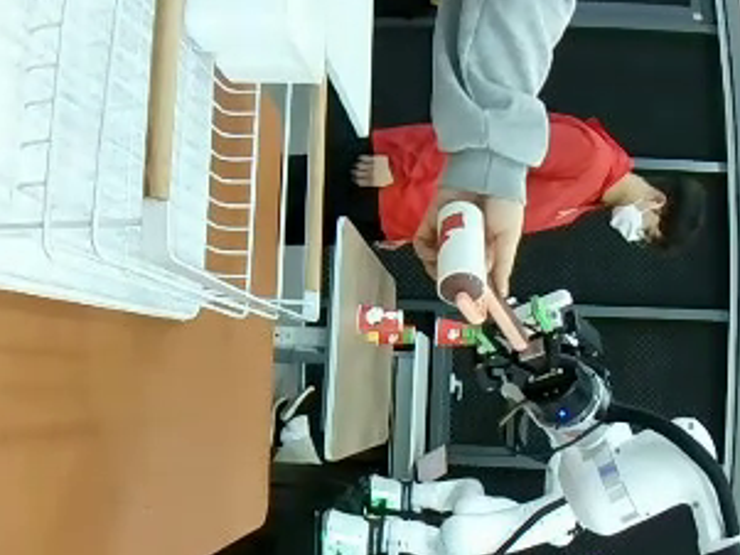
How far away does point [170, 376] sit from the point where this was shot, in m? I'd say 0.840 meters.
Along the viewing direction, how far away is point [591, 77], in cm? It's roughly 302.1 centimeters from the lens.
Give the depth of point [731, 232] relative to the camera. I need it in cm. Roughly 289.2 centimeters.
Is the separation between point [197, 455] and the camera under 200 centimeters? Yes
